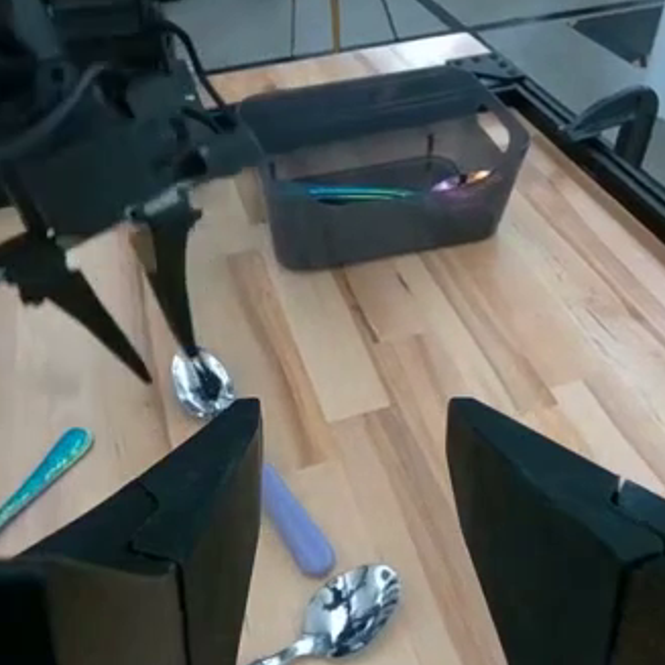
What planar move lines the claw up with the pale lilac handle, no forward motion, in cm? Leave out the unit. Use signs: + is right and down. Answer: [-1.0, 17.5]
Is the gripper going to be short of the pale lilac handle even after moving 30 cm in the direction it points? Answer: nope
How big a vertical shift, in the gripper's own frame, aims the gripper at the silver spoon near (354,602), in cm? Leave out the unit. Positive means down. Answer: 17.8
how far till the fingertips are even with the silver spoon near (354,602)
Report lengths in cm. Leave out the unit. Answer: 14.1
